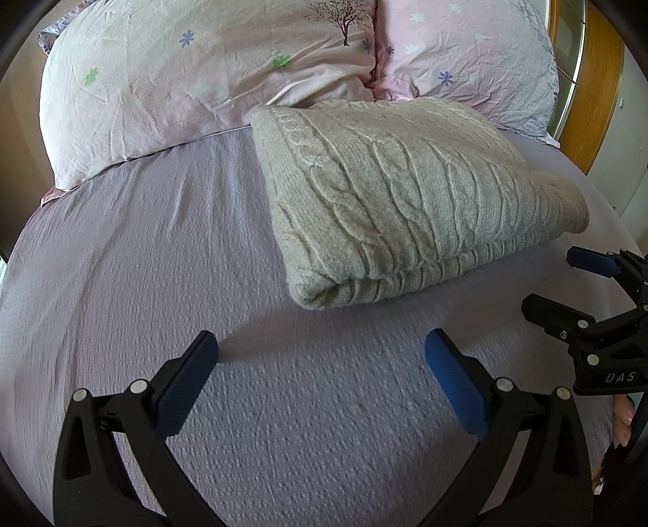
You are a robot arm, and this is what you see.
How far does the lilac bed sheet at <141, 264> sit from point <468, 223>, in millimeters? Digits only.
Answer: 194
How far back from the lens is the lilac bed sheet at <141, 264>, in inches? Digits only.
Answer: 5
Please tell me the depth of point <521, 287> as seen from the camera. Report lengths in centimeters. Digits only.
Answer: 13
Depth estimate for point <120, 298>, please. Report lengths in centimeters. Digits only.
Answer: 12
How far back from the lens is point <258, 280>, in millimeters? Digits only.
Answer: 130
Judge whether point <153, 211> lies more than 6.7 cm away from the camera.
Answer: yes
